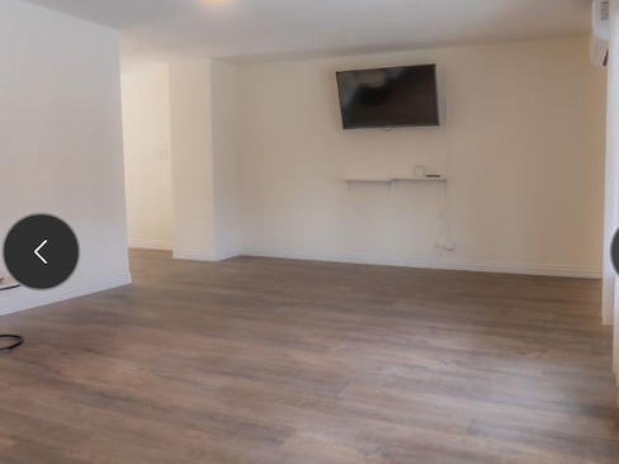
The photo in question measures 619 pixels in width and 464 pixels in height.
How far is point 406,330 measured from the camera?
3632 millimetres

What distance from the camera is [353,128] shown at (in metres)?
6.15

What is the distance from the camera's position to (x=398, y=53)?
5.91m

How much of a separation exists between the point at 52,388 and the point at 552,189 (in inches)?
190

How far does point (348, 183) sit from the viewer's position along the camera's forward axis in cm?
642

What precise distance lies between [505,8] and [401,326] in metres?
2.79

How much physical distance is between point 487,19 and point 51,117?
12.9ft

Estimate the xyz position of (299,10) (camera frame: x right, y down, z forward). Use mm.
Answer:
(-78, -1900, 4472)

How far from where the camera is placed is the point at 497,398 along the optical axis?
246 cm

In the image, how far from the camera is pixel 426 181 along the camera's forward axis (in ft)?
19.6

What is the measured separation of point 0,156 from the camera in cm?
425

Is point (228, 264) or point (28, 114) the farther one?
point (228, 264)

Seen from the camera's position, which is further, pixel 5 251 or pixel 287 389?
pixel 287 389

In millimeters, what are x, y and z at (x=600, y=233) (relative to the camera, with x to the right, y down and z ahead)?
(2995, 20, 5178)

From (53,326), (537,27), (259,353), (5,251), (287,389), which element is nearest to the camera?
(5,251)

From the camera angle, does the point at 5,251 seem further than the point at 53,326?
No

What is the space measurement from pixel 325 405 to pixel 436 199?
3.90 m

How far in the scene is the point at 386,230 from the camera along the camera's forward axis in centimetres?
626

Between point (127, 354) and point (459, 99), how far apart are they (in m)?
4.28

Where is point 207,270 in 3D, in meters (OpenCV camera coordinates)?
(-1.15, 0.44, 6.02)

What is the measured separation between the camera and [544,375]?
2702mm

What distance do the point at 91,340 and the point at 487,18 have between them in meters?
4.14

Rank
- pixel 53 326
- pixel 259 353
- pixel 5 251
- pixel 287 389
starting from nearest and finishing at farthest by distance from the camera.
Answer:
pixel 5 251 → pixel 287 389 → pixel 259 353 → pixel 53 326
